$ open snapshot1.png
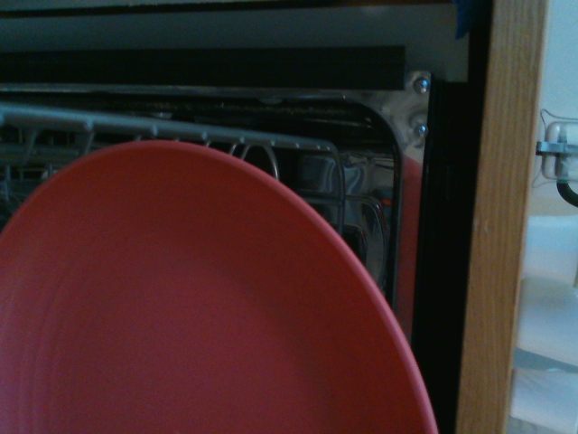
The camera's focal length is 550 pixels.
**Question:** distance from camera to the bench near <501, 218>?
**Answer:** The camera is 293 millimeters from the bench near <501, 218>.

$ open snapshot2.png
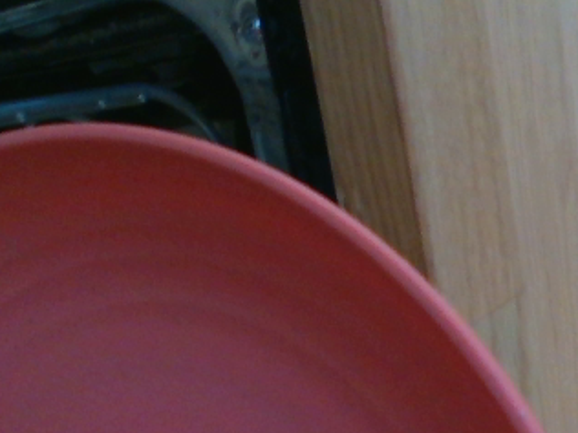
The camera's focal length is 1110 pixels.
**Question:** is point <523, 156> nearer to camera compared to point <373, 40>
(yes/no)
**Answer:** no

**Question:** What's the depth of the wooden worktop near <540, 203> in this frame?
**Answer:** It's 336 millimeters away.

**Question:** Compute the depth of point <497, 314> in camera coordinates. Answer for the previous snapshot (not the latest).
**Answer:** Maybe 315 millimeters.

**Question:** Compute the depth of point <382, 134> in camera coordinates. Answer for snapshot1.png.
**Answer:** Maybe 360 millimeters.

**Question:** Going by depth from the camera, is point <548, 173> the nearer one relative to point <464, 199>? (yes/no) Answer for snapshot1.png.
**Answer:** no

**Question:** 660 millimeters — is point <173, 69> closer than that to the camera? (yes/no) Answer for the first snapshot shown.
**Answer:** yes

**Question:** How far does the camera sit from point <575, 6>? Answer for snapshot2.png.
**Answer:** Looks like 360 millimeters.

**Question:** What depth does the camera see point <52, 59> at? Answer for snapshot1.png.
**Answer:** Roughly 438 millimeters.

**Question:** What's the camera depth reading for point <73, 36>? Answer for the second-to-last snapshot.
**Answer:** I'd say 420 millimeters.

